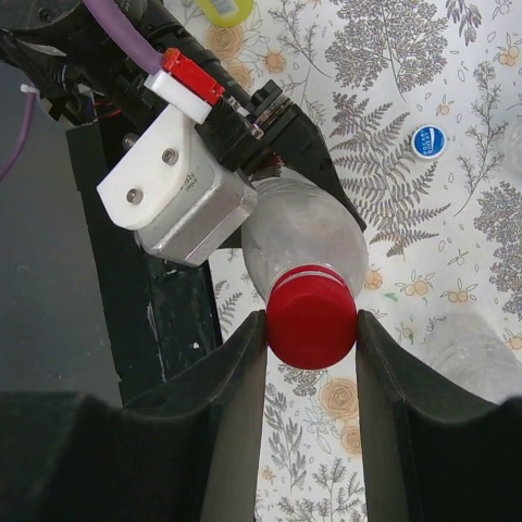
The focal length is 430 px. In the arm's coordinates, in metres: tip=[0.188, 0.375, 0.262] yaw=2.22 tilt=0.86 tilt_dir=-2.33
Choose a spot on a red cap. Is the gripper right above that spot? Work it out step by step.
Red cap: pixel (311, 307)
Spot straight below the gripper: (313, 320)
Gap right in the image ≈ 0.001 m
Gap up in the image ≈ 0.007 m
Image right, in the arm's axes = (cos(yaw), sin(yaw)) = (cos(2.22), sin(2.22)) = (-0.605, 0.797)
Image up, in the arm's axes = (-sin(yaw), cos(yaw)) = (-0.797, -0.605)
Move = gap right × image right + gap up × image up = 0.001 × (-0.605, 0.797) + 0.007 × (-0.797, -0.605) = (-0.006, -0.003) m
Goal = tip + move = (0.188, 0.375) + (-0.006, -0.003) = (0.182, 0.372) m
Length of the move = √((-0.006)² + (-0.003)²) = 0.007 m
Lined up (within 0.02 m)? 0.007 < 0.02, so yes
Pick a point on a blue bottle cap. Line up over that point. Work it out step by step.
Blue bottle cap: pixel (430, 140)
Spot straight below the gripper: (313, 320)
Gap right in the image ≈ 0.054 m
Gap up in the image ≈ 0.119 m
Image right, in the arm's axes = (cos(yaw), sin(yaw)) = (cos(2.22), sin(2.22)) = (-0.605, 0.797)
Image up, in the arm's axes = (-sin(yaw), cos(yaw)) = (-0.797, -0.605)
Move = gap right × image right + gap up × image up = 0.054 × (-0.605, 0.797) + 0.119 × (-0.797, -0.605) = (-0.128, -0.029) m
Goal = tip + move = (0.188, 0.375) + (-0.128, -0.029) = (0.060, 0.346) m
Length of the move = √((-0.128)² + (-0.029)²) = 0.131 m
Lined up to begin with (within 0.02 m)? 0.131 ≥ 0.02, so no
